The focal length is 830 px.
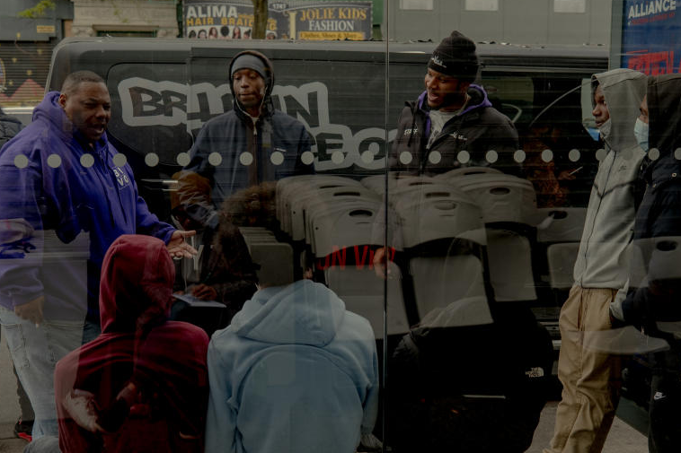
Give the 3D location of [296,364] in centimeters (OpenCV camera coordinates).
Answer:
(-13, 40, 242)

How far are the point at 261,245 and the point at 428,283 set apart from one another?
1.84ft

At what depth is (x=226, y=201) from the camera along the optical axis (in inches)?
96.2

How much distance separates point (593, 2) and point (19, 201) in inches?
75.4

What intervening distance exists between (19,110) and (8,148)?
12 centimetres

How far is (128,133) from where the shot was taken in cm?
238

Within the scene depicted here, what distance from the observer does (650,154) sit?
9.11ft

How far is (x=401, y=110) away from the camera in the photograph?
255cm

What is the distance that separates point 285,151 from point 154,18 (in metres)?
0.56

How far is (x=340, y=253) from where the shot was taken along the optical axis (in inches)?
101

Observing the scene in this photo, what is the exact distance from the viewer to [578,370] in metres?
3.00

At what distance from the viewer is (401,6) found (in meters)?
2.56

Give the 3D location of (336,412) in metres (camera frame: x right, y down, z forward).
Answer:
(-0.01, 0.56, 2.48)

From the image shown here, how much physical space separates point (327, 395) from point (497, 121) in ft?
3.34

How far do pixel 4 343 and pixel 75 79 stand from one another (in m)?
0.81

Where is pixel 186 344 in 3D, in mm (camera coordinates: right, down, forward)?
(-437, 334, 2352)

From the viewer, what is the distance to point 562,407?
2990 mm

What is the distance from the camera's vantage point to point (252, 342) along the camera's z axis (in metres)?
2.40
